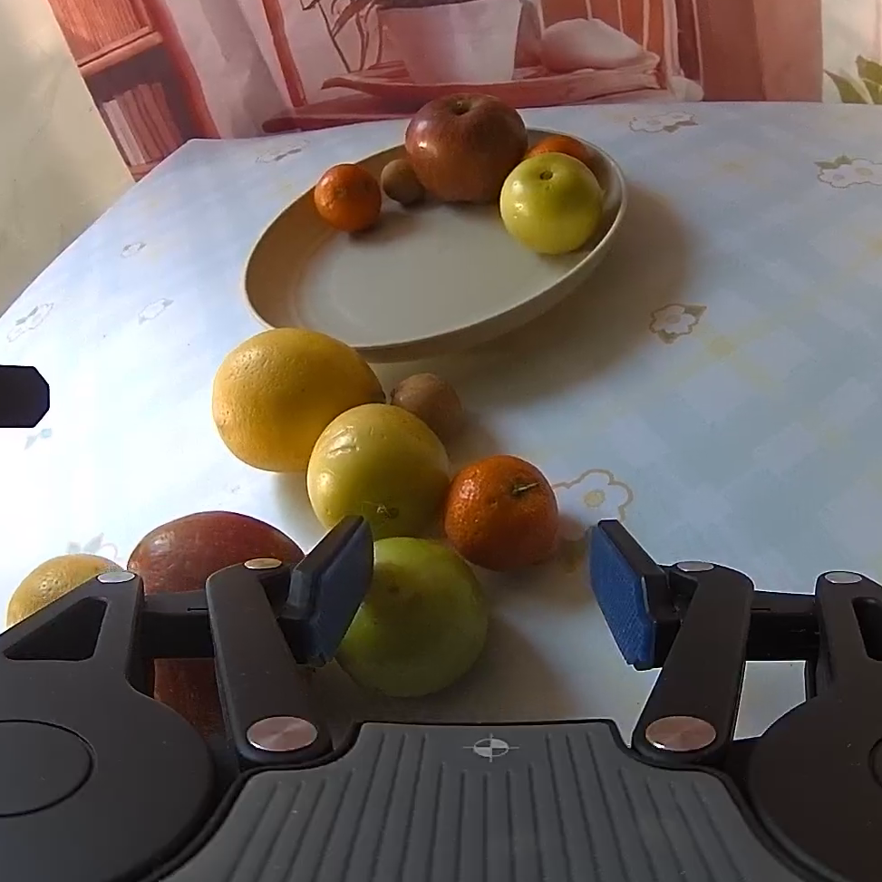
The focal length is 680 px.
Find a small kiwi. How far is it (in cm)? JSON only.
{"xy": [401, 183], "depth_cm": 37.8}
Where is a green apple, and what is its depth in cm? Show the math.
Location: (551, 199)
Edge pixels: (511, 172), (592, 233)
Size in the image = √((592 - 511)² + (233 - 172)²) = 101 px
Real size ≈ 4.6 cm
Depth = focal length · real size / size in the image = 680 · 4.6 / 101 = 31.0 cm
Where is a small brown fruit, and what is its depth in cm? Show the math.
Location: (425, 395)
Edge pixels: (404, 380), (461, 426)
Size in the image = √((461 - 404)² + (426 - 380)²) = 73 px
Real size ≈ 2.7 cm
Depth = focal length · real size / size in the image = 680 · 2.7 / 73 = 25.2 cm
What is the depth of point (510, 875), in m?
0.041
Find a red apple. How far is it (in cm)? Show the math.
Location: (466, 142)
Edge pixels: (405, 148), (526, 148)
Size in the image = 526 - 405 = 121 px
Real size ≈ 6.5 cm
Depth = focal length · real size / size in the image = 680 · 6.5 / 121 = 36.5 cm
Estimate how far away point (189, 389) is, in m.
0.320
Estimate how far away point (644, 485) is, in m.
0.220
